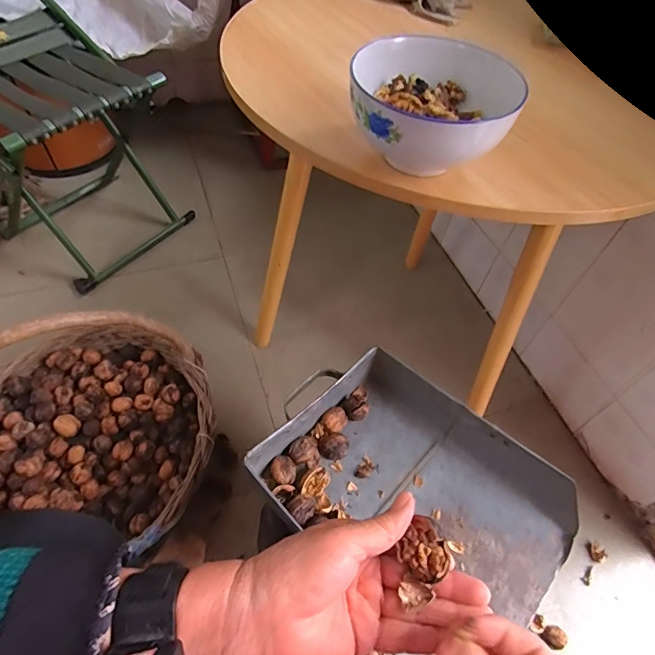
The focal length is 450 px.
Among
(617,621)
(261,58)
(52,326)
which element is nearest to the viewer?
(261,58)

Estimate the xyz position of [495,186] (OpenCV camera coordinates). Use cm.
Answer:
(14.4, -12.2, 38.3)

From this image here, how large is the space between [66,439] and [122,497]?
13.3 cm

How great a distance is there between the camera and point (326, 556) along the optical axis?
0.267m

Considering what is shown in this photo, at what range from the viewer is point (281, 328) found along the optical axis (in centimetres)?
104.3

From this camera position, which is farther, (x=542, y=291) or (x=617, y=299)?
(x=542, y=291)

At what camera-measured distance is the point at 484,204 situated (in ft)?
1.229

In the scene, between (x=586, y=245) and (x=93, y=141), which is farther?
(x=93, y=141)

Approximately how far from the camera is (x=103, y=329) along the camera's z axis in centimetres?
81.1

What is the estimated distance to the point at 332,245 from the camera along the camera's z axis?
114.9 centimetres

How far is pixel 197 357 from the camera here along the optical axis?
76.8 cm

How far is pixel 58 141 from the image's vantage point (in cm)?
128.5

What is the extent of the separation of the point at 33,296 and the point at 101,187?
1.405 ft

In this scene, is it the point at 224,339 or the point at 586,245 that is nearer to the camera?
the point at 586,245

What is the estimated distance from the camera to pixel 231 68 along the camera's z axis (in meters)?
0.479

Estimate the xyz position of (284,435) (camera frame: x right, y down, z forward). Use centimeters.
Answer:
(-5.2, 12.9, 53.4)

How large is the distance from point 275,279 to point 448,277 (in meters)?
0.554

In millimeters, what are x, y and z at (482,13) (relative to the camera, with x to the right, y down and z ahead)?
(222, -452, 641)

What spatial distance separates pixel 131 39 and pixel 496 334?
115.8cm

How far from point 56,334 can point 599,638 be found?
41.88 inches

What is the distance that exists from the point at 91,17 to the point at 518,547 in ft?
4.596

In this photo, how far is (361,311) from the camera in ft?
3.611

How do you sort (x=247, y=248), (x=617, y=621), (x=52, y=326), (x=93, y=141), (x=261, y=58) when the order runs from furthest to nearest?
(x=93, y=141), (x=247, y=248), (x=617, y=621), (x=52, y=326), (x=261, y=58)
